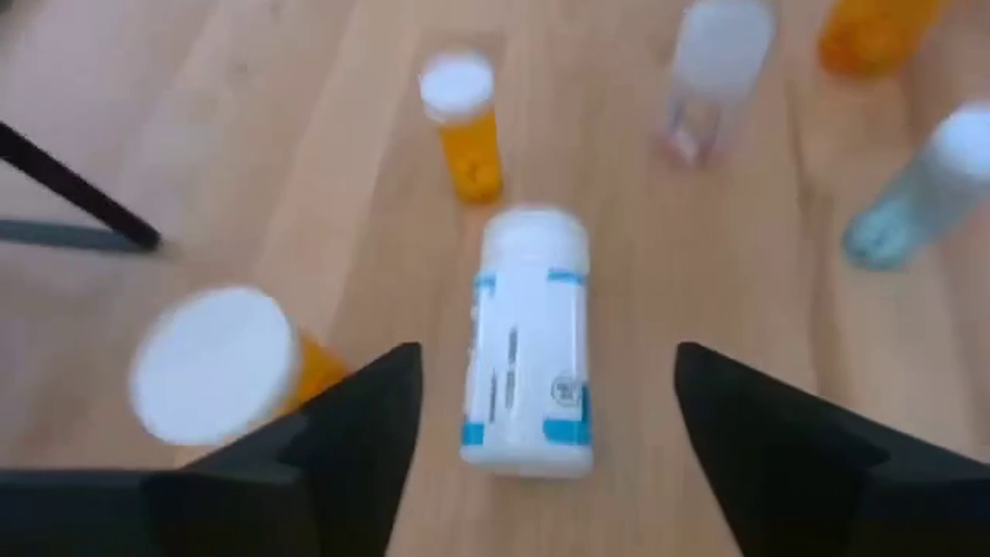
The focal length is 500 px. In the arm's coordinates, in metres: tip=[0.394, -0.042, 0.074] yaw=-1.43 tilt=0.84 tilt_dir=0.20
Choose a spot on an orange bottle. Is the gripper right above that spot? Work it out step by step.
Orange bottle: at (874, 30)
Where the gripper would land: (543, 411)
Gap right in the picture ≈ 0.150 m
Gap up in the picture ≈ 0.163 m
Picture right, in the arm's axes = (cos(yaw), sin(yaw)) = (cos(-1.43), sin(-1.43)) = (0.140, -0.990)
Picture up, in the arm's axes = (-sin(yaw), cos(yaw)) = (0.990, 0.140)
Move = gap right × picture right + gap up × picture up = 0.150 × (0.140, -0.990) + 0.163 × (0.990, 0.140) = (0.182, -0.126) m
Target = tip + move = (0.394, -0.042) + (0.182, -0.126) = (0.576, -0.168) m
Length of the move = √(0.182² + (-0.126)²) = 0.221 m
Lined up (within 0.02 m)? 0.221 ≥ 0.02, so no
